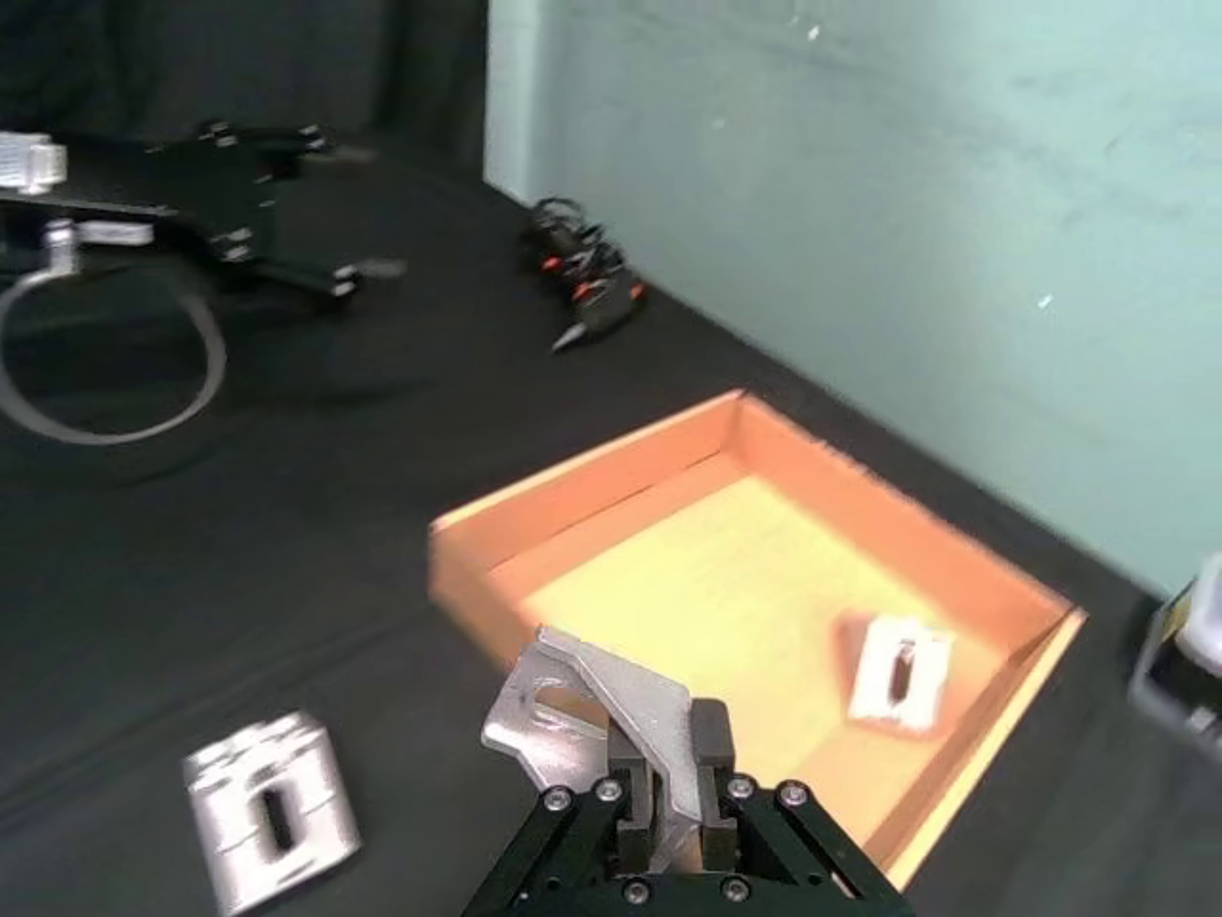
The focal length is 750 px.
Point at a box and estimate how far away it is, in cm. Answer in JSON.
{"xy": [715, 545], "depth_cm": 37.7}
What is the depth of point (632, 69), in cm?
91.9
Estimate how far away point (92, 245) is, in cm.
29.4
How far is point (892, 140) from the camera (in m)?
0.718
